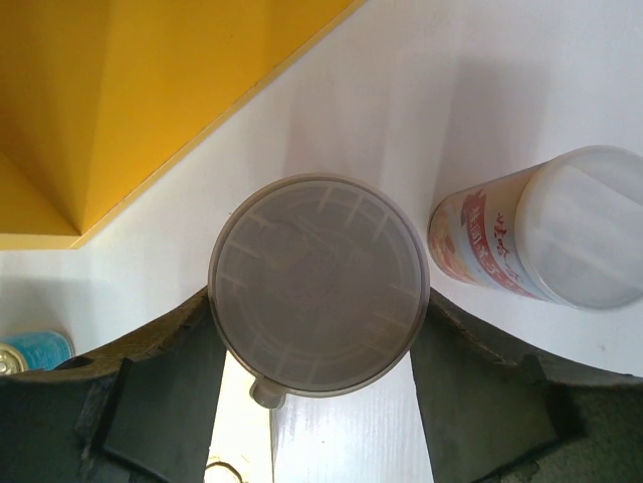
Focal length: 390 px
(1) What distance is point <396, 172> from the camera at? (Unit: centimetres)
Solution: 27.1 centimetres.
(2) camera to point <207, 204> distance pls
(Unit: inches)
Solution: 10.3 inches.
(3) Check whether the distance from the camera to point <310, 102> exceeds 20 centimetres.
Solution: Yes.
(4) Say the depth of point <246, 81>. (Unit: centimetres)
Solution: 25.3 centimetres.
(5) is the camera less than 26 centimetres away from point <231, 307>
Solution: Yes.
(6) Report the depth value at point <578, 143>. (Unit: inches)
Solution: 11.0 inches.
